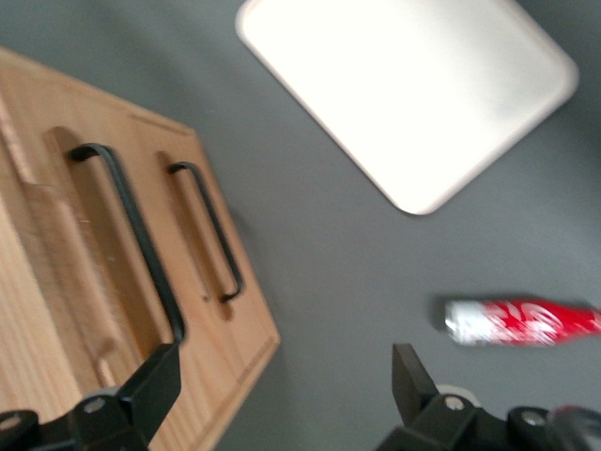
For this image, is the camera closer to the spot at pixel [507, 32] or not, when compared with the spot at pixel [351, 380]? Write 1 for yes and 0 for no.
1

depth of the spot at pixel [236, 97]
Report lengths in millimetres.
530 millimeters.

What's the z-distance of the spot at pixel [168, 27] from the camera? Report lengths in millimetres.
540 millimeters.

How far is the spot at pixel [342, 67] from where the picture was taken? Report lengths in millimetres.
497 millimeters.

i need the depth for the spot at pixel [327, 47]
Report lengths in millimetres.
499 millimeters.

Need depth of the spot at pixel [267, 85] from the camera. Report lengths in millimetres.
520 millimeters.

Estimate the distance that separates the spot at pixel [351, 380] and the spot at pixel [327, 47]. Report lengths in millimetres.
479 millimeters.

